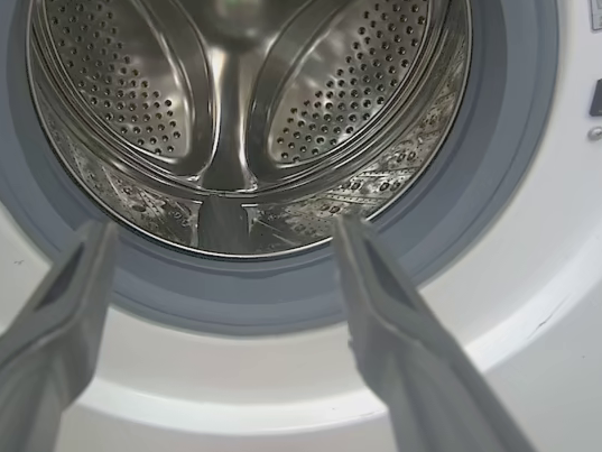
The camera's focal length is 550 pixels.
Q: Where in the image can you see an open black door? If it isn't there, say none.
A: none
Q: Depth of point (145,5) from the viewer? Report lengths in cm. Tell me briefly.
A: Measured from the camera, point (145,5) is 62.6cm away.
